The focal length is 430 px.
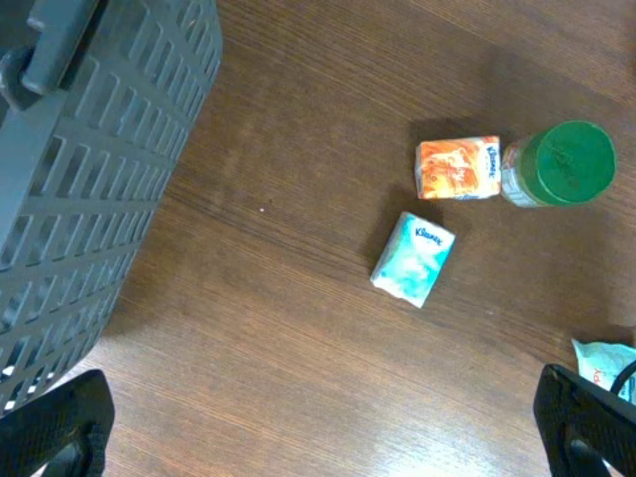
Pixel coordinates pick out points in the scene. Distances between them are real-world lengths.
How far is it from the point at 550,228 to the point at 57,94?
1.374 feet

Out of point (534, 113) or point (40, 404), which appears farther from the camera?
point (534, 113)

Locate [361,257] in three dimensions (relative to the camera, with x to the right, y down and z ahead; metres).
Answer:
(0.042, 0.019, 0.420)

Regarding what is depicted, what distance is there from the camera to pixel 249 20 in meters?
0.412

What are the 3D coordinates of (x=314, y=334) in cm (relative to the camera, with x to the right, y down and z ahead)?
(-0.3, 9.4, 42.2)

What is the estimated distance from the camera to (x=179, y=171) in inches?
16.38

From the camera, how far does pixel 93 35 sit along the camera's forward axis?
0.168 meters

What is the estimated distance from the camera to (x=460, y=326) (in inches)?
16.64

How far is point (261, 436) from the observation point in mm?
426

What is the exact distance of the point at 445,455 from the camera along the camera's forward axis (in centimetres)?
42.7

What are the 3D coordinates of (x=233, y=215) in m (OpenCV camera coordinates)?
(-0.081, -0.022, 0.418)

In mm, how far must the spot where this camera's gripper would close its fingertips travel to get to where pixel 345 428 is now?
366

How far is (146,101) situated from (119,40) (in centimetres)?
6.6

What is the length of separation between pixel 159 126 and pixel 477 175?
272mm

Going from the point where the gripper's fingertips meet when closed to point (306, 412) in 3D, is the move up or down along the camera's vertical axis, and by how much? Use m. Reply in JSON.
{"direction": "down", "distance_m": 0.139}

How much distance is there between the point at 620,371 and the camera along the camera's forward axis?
1.291 feet

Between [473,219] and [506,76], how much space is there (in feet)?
0.471

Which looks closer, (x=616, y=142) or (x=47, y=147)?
(x=47, y=147)

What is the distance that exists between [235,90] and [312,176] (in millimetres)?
110

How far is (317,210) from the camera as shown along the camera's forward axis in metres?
0.418

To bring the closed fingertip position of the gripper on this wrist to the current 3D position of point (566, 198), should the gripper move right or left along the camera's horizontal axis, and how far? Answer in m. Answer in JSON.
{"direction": "right", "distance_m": 0.196}

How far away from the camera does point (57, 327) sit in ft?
0.940

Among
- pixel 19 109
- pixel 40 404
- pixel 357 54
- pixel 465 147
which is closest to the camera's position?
pixel 40 404

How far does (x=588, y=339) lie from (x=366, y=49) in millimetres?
363

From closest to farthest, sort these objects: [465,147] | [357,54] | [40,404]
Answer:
1. [40,404]
2. [465,147]
3. [357,54]

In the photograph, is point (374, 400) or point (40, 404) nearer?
point (40, 404)

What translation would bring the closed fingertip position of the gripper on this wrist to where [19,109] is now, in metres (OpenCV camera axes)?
(-0.114, -0.083, 0.068)
